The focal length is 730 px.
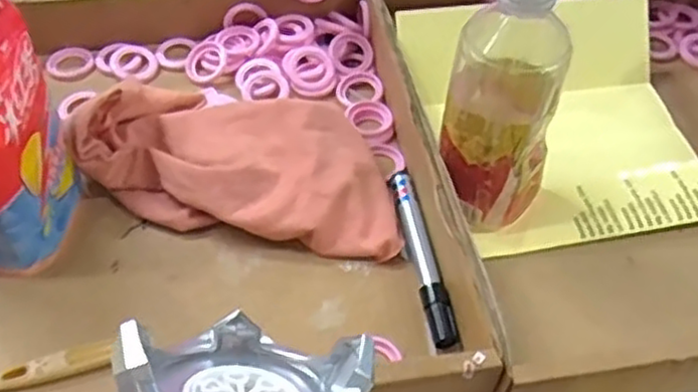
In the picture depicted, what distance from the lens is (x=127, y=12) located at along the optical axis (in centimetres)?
60.5

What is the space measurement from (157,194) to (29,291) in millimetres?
103

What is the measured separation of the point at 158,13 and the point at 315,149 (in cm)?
21.2

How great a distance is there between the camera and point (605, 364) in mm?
392

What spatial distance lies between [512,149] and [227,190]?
184 mm

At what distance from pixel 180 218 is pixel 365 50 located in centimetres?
22.2

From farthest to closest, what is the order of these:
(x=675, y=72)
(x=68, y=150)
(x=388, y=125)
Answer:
(x=675, y=72), (x=388, y=125), (x=68, y=150)

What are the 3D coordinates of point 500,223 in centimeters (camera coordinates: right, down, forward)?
(10.3, 1.9, 49.4)

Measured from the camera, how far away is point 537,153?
475 mm

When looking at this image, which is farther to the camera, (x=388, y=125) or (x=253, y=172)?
(x=388, y=125)

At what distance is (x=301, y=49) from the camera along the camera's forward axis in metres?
0.59

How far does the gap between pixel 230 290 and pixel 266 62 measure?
0.21 meters

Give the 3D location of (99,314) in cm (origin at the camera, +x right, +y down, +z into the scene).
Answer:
(-15.5, 7.3, 45.3)

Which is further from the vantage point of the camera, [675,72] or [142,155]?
[675,72]

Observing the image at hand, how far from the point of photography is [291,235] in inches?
18.82

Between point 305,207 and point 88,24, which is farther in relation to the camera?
point 88,24

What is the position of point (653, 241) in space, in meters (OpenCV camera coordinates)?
(0.208, 0.031, 0.499)

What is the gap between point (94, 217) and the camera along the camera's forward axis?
0.50 meters

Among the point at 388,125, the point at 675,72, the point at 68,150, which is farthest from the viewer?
the point at 675,72

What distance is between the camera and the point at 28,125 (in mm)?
415

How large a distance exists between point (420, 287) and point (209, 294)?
0.14m

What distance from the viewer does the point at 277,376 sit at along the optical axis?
0.24m

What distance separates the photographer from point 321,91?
0.58 meters
